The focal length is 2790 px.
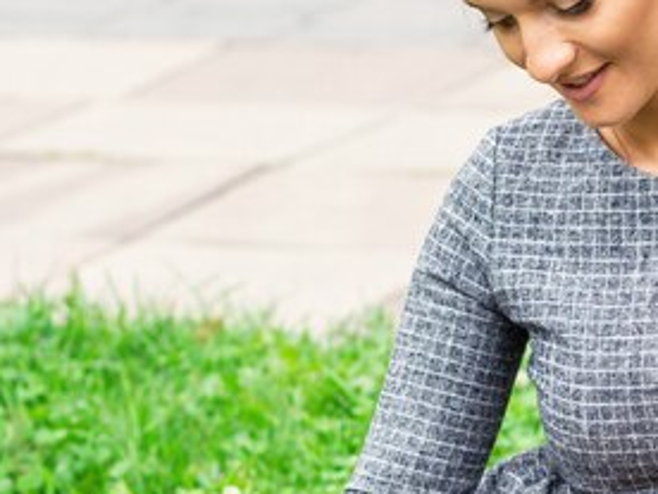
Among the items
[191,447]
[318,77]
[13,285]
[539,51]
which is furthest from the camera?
[318,77]

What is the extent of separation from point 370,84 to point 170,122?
1.84 ft

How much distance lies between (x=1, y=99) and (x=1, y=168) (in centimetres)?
61

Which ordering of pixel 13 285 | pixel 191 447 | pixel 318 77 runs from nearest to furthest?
pixel 191 447, pixel 13 285, pixel 318 77

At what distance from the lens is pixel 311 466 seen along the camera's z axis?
4.66 m

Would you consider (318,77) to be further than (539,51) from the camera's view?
Yes

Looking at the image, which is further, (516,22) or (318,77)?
(318,77)

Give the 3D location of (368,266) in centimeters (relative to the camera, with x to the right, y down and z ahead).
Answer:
(8, 4, 586)

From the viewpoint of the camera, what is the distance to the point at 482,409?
2942mm

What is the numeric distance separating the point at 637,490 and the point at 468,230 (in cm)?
32

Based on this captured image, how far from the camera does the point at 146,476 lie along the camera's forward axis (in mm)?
4732

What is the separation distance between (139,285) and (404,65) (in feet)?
5.86

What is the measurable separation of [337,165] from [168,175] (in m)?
0.40

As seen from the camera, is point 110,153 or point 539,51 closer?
point 539,51

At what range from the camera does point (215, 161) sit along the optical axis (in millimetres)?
6729

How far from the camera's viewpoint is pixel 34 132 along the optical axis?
7.06 meters

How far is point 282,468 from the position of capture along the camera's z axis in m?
4.68

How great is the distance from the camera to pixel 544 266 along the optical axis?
9.30 ft

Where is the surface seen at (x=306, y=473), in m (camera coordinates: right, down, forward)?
(-0.04, 0.38, 4.62)

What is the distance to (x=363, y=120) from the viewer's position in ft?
22.7

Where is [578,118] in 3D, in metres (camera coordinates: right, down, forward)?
(0.26, -0.13, 2.87)

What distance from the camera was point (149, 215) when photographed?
20.8 feet

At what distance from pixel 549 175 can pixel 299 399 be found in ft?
6.80
